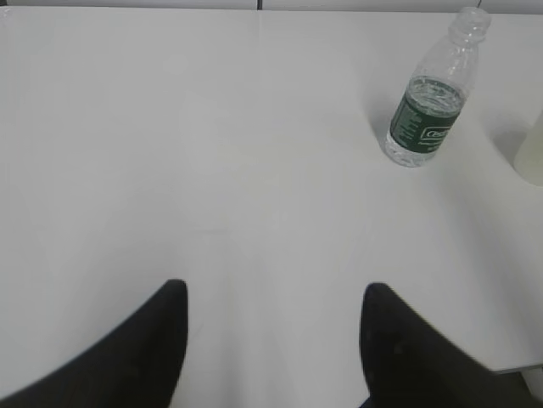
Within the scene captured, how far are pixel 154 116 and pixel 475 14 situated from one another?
0.349 metres

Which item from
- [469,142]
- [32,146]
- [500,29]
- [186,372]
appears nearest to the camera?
[186,372]

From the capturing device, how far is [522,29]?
27.72 inches

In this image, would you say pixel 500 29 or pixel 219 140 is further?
pixel 500 29

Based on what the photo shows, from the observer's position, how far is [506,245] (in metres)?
0.416

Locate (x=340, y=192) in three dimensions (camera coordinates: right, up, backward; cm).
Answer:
(7.3, -0.3, -44.2)

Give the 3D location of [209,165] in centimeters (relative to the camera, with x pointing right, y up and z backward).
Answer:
(-6.7, 2.7, -44.9)

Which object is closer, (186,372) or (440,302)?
(186,372)

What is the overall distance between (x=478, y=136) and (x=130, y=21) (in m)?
0.503

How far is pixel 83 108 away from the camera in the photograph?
0.488m

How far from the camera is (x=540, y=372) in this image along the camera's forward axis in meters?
0.338

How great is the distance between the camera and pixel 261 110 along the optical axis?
0.515 m

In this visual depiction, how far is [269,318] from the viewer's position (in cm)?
34.7

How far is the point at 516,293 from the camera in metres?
0.382

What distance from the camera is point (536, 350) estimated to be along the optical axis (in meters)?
0.348

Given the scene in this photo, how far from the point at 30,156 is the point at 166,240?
180 mm

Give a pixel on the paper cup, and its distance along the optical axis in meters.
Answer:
(532, 150), 0.456 meters

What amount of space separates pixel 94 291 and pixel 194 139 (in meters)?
0.196
